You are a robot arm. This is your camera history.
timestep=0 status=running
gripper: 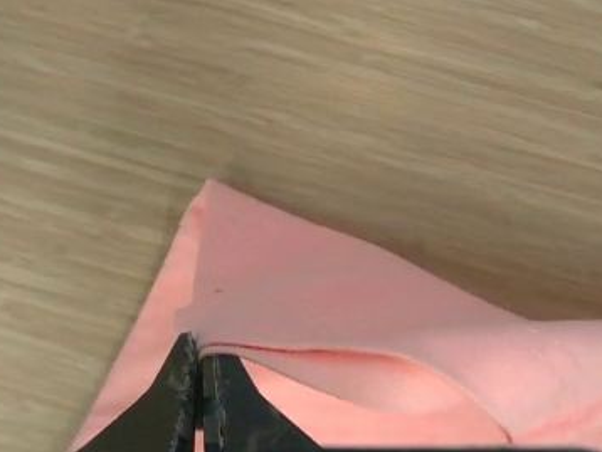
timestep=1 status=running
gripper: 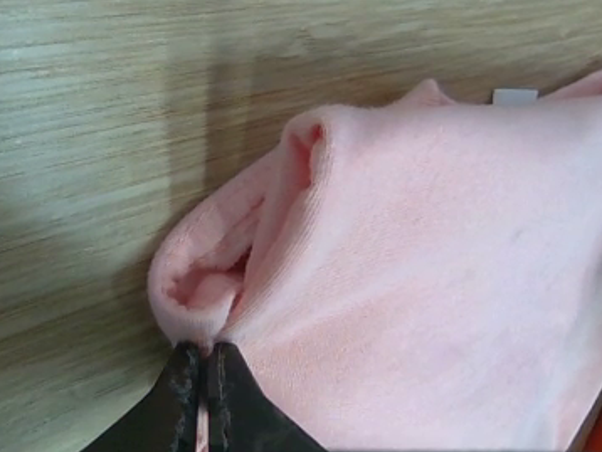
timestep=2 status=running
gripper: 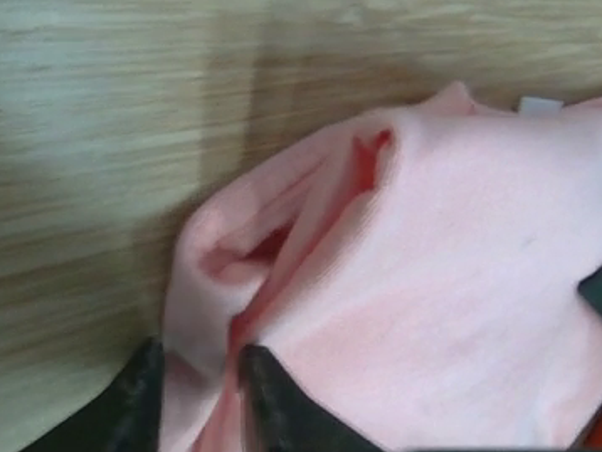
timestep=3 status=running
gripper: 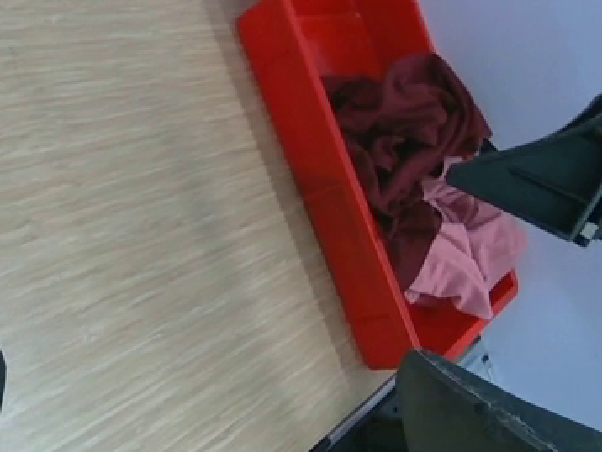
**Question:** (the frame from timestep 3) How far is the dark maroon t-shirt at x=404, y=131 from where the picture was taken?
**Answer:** Around 29.4 inches.

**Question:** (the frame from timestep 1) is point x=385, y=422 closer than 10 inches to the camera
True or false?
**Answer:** True.

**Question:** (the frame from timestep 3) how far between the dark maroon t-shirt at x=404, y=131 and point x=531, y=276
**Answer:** They're about 11.6 inches apart.

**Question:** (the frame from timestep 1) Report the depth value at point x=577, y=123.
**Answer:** About 8.0 inches.

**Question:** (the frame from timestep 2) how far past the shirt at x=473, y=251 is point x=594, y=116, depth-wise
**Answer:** 1.2 inches behind.

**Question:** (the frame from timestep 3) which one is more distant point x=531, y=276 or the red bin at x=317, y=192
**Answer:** That would be point x=531, y=276.

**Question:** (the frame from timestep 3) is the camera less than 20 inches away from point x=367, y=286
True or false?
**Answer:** False.

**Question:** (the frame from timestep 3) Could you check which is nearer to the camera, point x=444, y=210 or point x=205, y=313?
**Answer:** Point x=205, y=313, it seems.

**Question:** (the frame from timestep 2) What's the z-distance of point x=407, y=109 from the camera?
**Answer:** 5.9 inches.

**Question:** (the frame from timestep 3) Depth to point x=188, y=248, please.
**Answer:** Its depth is about 22.6 inches.

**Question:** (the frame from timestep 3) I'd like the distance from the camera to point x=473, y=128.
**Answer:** Somewhere near 31.7 inches.

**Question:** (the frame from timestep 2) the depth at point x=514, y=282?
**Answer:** It's 8.6 inches away.

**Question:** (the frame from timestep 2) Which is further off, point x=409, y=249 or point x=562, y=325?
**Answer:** I'd go with point x=562, y=325.

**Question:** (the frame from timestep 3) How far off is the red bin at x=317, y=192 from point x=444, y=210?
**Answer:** Looks like 7.3 inches.

